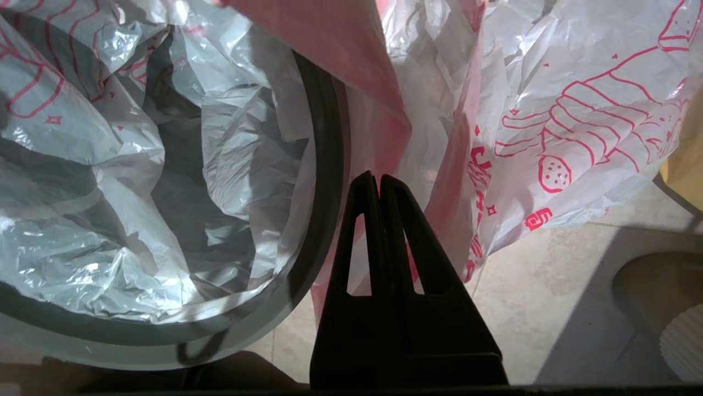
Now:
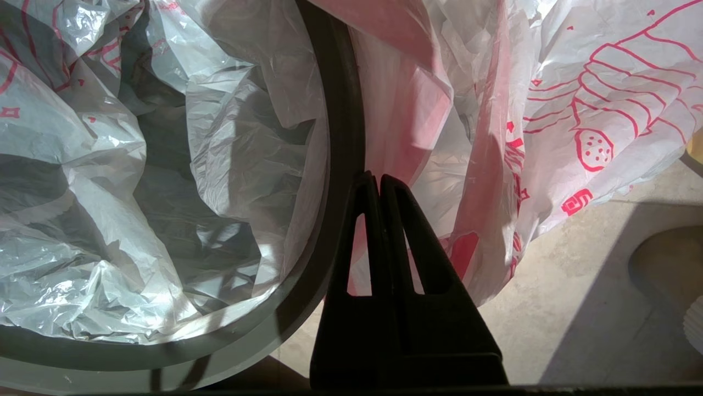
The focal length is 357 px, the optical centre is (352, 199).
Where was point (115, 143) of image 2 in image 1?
[138, 149]
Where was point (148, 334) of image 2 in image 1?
[158, 315]
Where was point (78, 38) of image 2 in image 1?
[113, 57]
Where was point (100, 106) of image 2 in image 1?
[126, 116]
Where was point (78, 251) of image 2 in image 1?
[104, 239]
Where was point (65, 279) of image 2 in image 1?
[92, 261]
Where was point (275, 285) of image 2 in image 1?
[268, 280]
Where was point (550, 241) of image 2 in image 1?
[535, 259]
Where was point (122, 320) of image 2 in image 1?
[136, 300]
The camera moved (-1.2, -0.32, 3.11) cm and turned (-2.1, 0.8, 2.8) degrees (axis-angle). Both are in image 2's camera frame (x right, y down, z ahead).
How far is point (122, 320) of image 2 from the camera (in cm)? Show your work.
Same point in image 1: (136, 300)
Lens distortion: small
Without the rotation = (136, 300) rotated by (2.1, -0.8, -2.8) degrees = (136, 297)
Disparity in y = 297 - 320 = -23 px
Pixels from centre = 297 - 199 = 98 px
Depth = (focal length × move down - pixels from centre × move ahead) / disparity = (357 × (-0.32) - 98 × 3.11) / (-23) = (-114.24 - 304.78) / (-23) = -419.02 / (-23) = 18.2 cm
